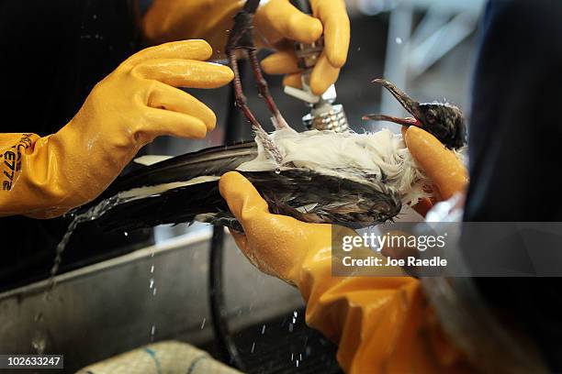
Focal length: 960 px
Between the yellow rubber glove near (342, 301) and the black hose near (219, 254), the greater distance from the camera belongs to the black hose.
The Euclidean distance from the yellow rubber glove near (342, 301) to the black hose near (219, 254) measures 62 centimeters.
